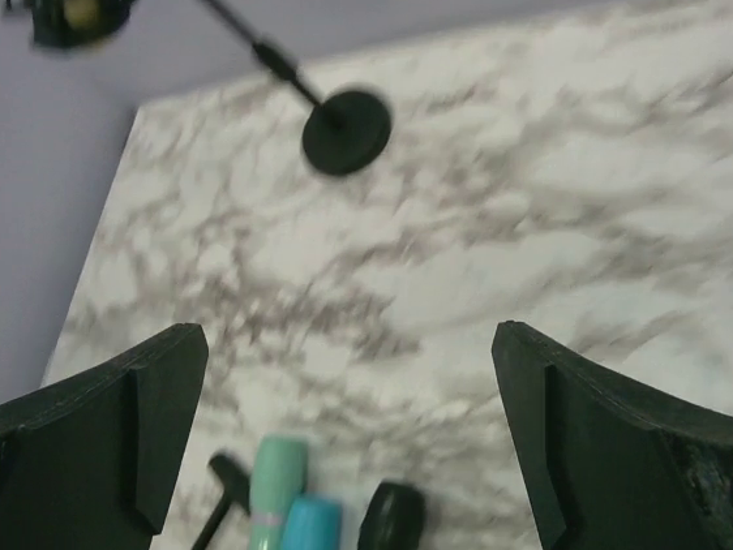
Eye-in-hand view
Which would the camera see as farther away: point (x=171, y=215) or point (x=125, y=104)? Point (x=125, y=104)
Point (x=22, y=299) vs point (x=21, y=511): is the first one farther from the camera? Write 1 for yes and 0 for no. 1
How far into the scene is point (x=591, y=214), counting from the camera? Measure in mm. About 409 mm
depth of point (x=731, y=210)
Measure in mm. About 360 mm
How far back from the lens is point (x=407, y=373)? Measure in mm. About 444 mm
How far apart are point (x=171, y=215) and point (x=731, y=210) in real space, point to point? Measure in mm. About 607 mm
